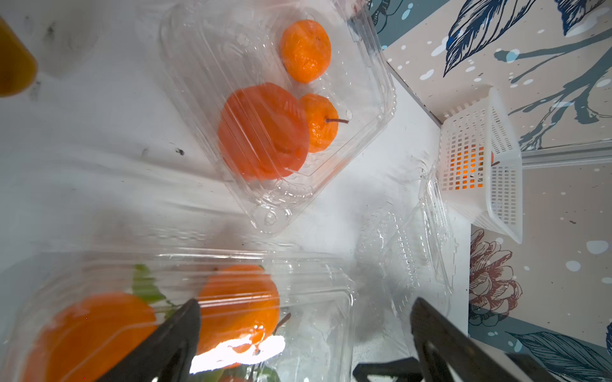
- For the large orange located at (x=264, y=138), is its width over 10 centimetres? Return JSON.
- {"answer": false}
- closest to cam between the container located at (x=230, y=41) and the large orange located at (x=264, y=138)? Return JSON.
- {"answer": "large orange"}
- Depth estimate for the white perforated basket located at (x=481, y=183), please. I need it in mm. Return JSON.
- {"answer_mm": 409}
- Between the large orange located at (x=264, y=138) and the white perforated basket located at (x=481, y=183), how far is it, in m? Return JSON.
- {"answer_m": 0.445}
